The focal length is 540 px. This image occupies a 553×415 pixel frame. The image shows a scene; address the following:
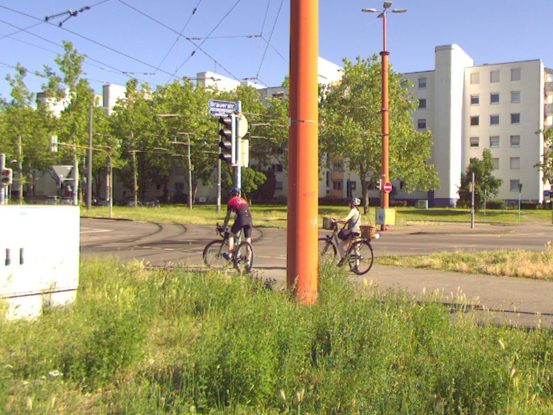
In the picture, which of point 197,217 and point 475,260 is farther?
point 197,217

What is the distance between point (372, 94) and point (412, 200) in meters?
17.6

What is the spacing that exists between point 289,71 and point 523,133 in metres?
67.5

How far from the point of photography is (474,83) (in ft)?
231

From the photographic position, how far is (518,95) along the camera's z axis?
220 feet

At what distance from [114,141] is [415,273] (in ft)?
251

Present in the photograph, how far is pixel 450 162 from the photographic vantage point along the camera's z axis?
225ft

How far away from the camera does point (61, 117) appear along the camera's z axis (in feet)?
158

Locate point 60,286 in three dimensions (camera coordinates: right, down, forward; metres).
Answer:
(-2.83, 0.99, 7.55)

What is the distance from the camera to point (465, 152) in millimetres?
71130

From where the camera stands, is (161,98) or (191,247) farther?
(161,98)

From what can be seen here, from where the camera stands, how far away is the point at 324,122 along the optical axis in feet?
175

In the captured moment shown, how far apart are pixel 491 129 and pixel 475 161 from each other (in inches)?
552

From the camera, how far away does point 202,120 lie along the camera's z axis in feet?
186

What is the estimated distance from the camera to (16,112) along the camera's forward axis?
52044 millimetres

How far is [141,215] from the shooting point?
41.9 meters

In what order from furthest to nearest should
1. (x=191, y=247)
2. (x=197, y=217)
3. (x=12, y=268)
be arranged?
(x=197, y=217) → (x=191, y=247) → (x=12, y=268)

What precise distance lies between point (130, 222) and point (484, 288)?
95.0ft

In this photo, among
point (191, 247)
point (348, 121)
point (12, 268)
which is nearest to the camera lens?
point (12, 268)

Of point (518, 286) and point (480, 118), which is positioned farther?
point (480, 118)

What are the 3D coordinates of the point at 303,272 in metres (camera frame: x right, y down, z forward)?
(0.39, 0.87, 7.60)

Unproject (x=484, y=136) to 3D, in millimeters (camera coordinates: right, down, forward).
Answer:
(27580, -9011, 69728)

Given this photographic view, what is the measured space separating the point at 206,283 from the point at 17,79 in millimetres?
52011
